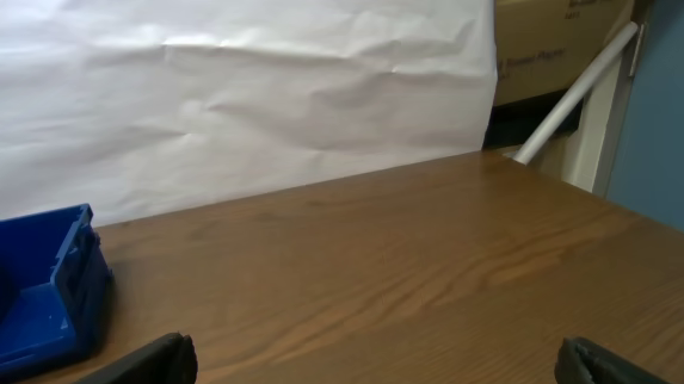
Along the gripper's pointing direction, the blue tray at pixel (65, 293) lies ahead of the fingertips by 0.162 m.
The arm's lateral step to align the jaws with the blue tray at pixel (65, 293) is 0.250 m left.
